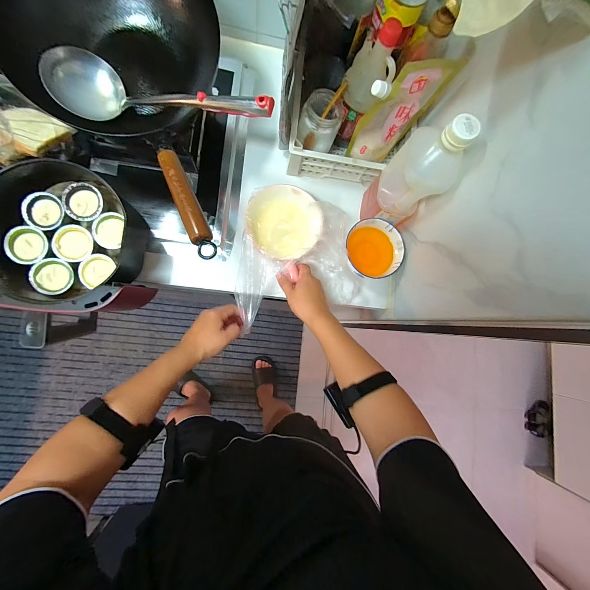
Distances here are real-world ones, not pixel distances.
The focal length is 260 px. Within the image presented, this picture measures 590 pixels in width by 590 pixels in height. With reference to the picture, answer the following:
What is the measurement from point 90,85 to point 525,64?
64.7 centimetres

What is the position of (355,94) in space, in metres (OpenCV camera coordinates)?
(0.108, -0.356, 0.457)

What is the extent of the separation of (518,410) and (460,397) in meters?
0.398

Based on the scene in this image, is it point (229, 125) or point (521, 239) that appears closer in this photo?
point (521, 239)

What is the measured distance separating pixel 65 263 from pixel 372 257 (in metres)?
0.579

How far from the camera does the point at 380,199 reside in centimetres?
49.6

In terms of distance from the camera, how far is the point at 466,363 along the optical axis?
1.516 m

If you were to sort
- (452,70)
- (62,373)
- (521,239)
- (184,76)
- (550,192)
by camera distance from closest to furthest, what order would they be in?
(550,192)
(521,239)
(452,70)
(184,76)
(62,373)

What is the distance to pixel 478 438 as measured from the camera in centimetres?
149.4

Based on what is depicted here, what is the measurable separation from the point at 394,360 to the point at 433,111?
146.2cm

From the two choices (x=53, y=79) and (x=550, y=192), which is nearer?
(x=550, y=192)

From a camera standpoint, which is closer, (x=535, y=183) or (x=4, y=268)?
(x=535, y=183)

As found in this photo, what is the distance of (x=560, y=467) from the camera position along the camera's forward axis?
141.0cm

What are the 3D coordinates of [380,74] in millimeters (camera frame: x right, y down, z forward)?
(143, -368, 428)

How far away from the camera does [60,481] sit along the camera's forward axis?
0.262m

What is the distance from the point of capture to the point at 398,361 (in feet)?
5.417

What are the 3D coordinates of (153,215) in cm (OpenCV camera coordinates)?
(-29.3, -16.4, 53.3)

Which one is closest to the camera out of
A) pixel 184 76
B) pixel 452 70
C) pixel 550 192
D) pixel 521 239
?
pixel 550 192

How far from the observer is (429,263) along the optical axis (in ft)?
1.516

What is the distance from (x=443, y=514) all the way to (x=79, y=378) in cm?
143.6

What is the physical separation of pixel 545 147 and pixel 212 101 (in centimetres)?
43.7

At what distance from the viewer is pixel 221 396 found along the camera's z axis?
1.265m

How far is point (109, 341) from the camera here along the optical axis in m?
1.218
